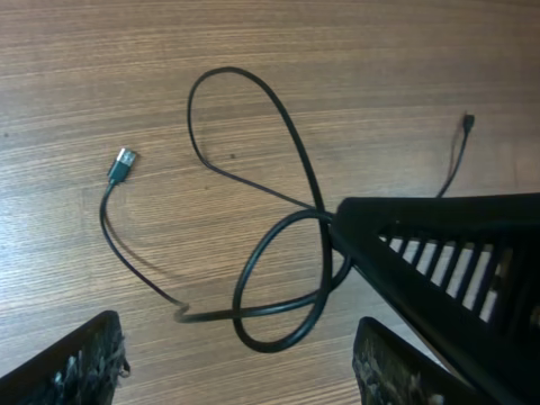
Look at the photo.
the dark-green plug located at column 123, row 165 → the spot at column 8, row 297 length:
15.0 centimetres
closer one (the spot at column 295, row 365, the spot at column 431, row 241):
the spot at column 431, row 241
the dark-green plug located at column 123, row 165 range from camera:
32.3 centimetres
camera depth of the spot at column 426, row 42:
42.9 centimetres
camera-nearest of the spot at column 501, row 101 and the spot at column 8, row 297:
the spot at column 8, row 297
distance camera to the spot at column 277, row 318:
35.9 centimetres
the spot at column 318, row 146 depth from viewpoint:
38.4 centimetres
